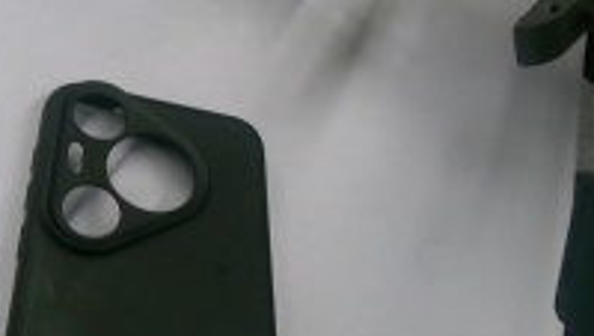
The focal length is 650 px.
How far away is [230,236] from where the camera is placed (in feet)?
0.66

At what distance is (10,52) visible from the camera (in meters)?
0.22

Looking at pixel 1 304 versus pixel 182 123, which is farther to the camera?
pixel 182 123

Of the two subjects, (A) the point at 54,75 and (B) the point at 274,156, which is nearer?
(A) the point at 54,75

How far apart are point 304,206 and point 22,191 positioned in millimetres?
99

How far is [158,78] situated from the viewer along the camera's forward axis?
0.788ft

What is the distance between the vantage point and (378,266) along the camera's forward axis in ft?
0.78

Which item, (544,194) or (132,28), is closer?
(132,28)

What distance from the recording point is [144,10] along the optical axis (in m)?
0.26

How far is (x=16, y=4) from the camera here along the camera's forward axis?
0.23 m

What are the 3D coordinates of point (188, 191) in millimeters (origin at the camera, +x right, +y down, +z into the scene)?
(-36, 8, 210)

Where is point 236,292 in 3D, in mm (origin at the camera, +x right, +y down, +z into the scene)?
(-19, 37, 192)

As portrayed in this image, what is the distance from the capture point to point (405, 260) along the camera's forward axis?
245 millimetres

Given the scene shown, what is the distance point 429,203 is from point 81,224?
14.2cm

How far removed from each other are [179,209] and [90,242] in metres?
0.03

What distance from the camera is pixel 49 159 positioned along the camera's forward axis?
0.615ft

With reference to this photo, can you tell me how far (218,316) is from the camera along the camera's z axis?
0.18 metres

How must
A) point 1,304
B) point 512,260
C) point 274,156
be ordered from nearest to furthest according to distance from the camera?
point 1,304 → point 274,156 → point 512,260

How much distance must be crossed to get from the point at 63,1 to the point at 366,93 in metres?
0.13

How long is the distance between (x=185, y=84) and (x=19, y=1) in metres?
0.07

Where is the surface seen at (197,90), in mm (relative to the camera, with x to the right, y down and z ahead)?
(-39, -29, 245)

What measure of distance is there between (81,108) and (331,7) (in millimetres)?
144

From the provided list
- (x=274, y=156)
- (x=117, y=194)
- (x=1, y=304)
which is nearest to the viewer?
(x=1, y=304)
